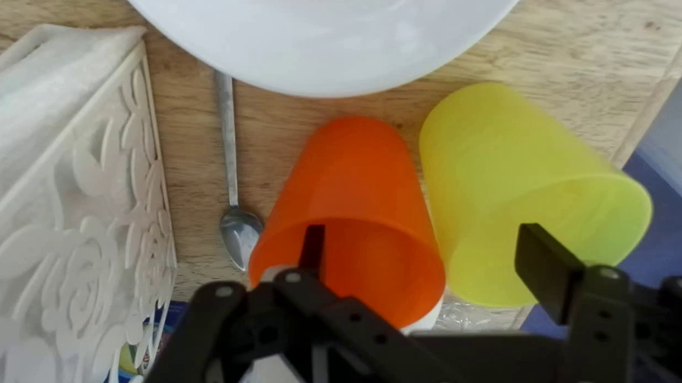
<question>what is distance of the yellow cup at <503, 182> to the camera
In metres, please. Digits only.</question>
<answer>0.133</answer>
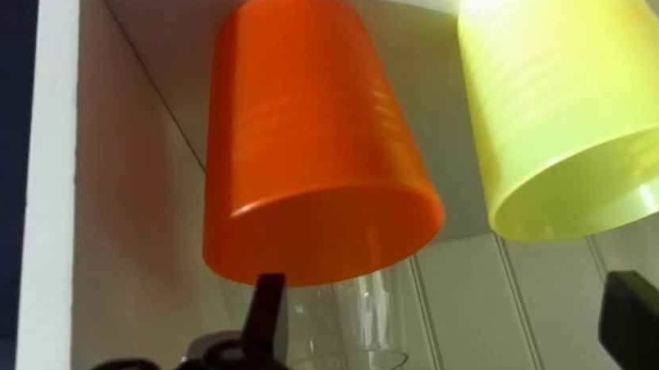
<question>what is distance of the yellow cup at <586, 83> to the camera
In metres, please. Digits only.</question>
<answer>0.169</answer>
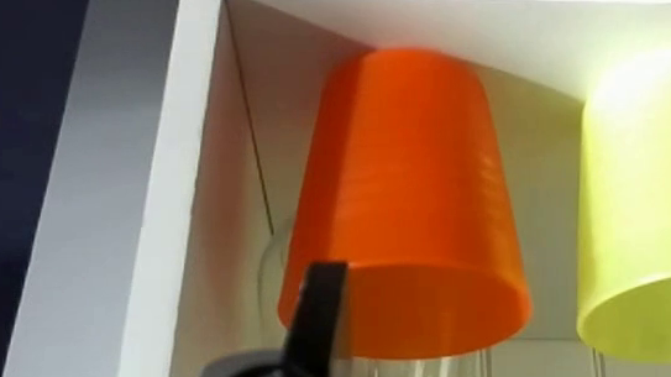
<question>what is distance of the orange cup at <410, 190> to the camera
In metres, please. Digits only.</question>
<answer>0.256</answer>
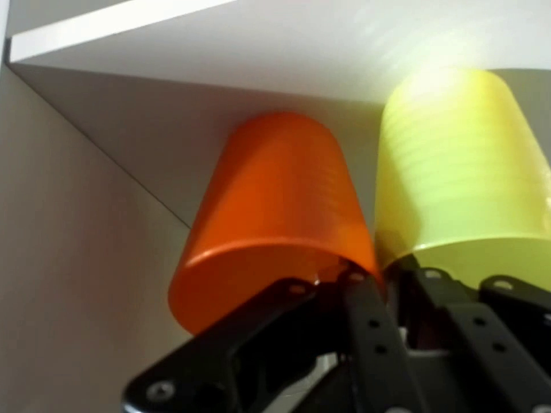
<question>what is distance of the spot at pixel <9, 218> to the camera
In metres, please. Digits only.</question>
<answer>0.129</answer>
